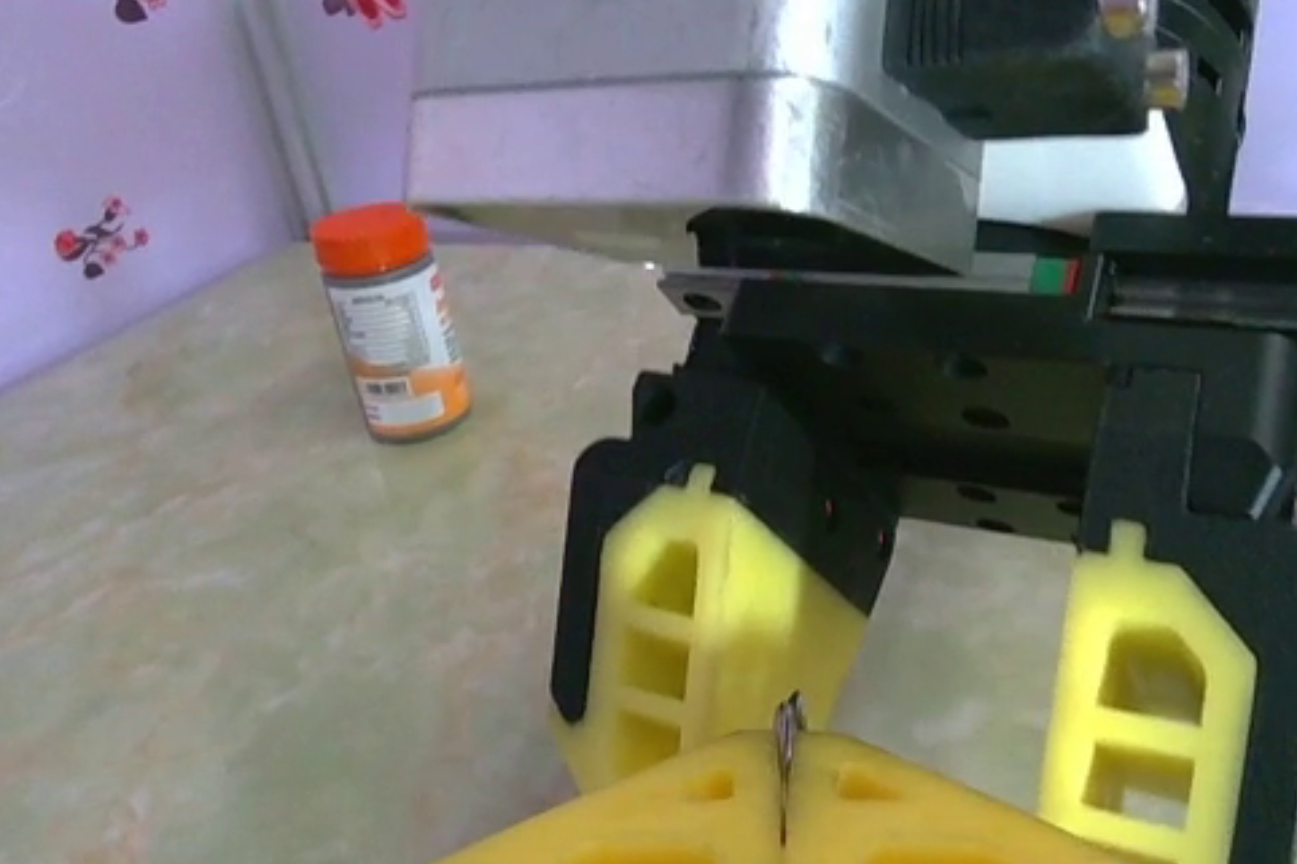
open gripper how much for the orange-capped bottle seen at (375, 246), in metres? Just about 0.051 metres.
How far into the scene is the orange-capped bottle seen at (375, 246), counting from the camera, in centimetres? Somewhere near 48.1 centimetres.
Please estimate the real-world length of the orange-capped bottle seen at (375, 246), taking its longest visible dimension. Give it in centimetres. Roughly 11.5 centimetres at its longest.
